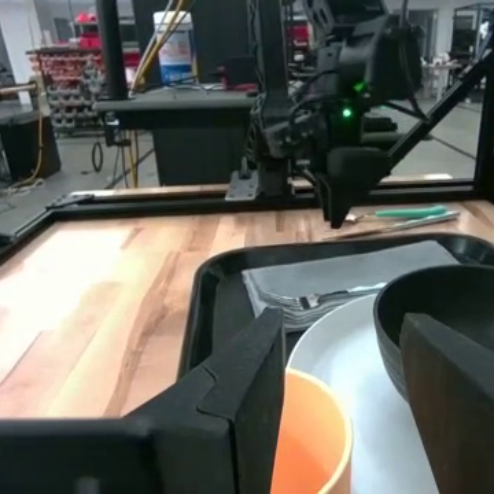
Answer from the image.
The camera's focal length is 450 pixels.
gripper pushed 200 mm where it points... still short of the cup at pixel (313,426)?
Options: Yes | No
No
